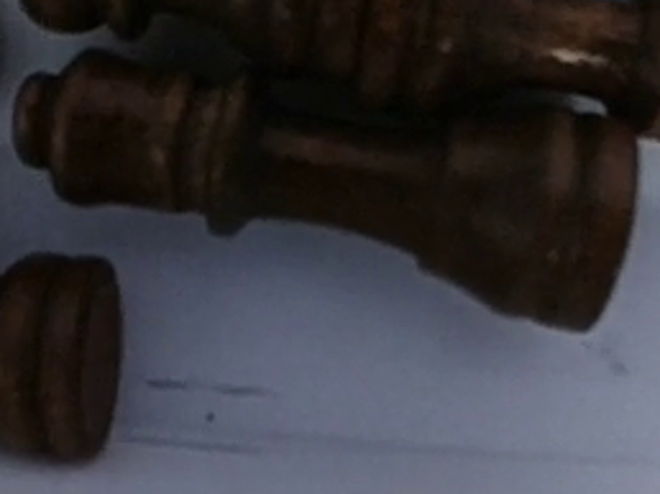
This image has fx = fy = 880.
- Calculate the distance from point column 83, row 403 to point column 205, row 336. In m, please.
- About 0.014m.
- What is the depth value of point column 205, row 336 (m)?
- About 0.078m.
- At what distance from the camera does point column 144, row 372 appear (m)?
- About 0.078m.
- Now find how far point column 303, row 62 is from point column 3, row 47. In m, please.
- About 0.029m.
